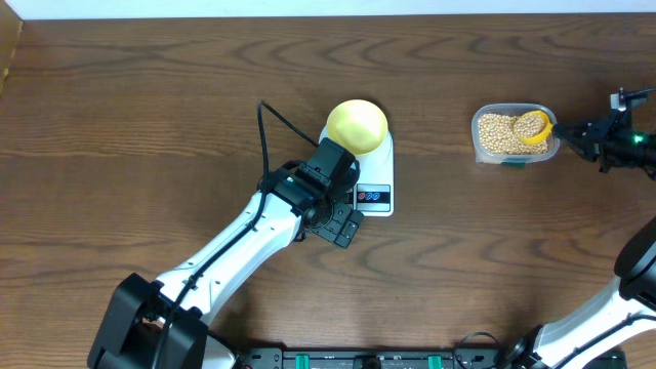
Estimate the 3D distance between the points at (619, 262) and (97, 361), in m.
0.570
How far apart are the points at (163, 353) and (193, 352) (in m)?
0.026
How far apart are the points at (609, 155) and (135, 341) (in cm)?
73.6
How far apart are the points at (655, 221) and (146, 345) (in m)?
0.551
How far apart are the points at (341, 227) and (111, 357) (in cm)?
38.8
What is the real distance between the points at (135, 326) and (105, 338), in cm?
3.3
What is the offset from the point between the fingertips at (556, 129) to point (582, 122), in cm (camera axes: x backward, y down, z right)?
3.5, -0.8, 2.9
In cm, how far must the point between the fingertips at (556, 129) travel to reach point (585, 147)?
8.0
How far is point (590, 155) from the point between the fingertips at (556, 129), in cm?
8.4
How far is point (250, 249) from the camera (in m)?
0.499
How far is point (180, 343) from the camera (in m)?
0.410
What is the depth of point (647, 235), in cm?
51.2
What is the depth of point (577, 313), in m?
0.625
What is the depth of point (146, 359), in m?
0.444
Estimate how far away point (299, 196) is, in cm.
57.2
